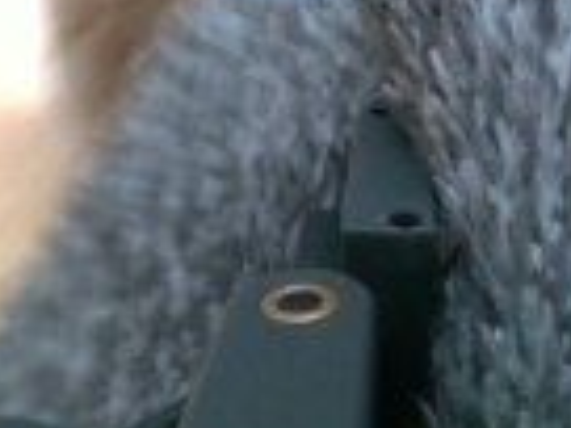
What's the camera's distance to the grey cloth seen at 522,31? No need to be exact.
about 9 cm

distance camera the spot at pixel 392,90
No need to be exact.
about 10 cm

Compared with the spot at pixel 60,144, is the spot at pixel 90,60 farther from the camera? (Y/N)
N

